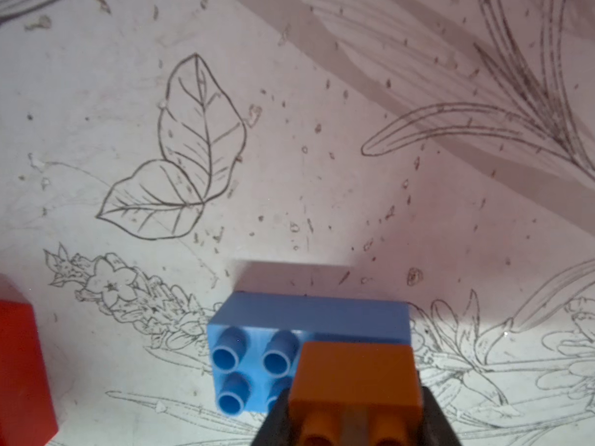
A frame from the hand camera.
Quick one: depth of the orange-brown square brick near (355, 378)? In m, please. 0.084
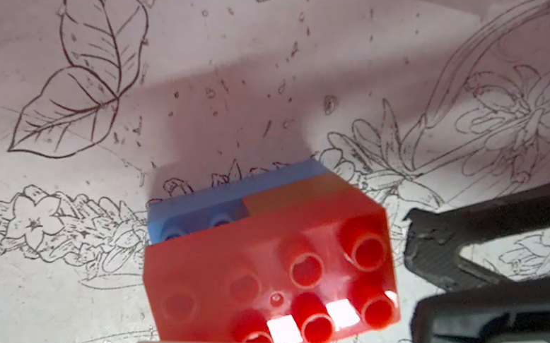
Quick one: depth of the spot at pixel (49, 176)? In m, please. 0.158
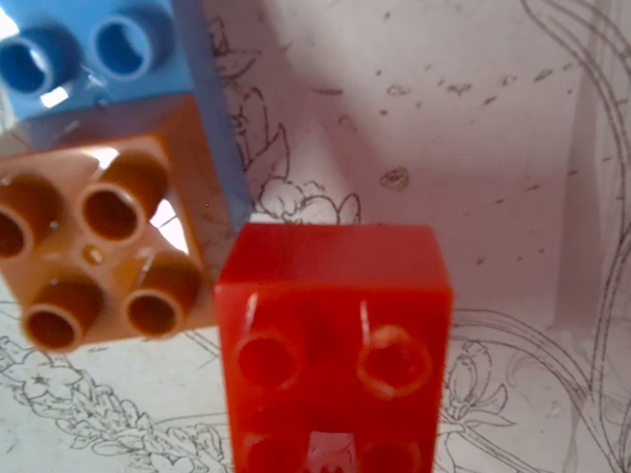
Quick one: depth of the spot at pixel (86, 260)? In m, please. 0.073
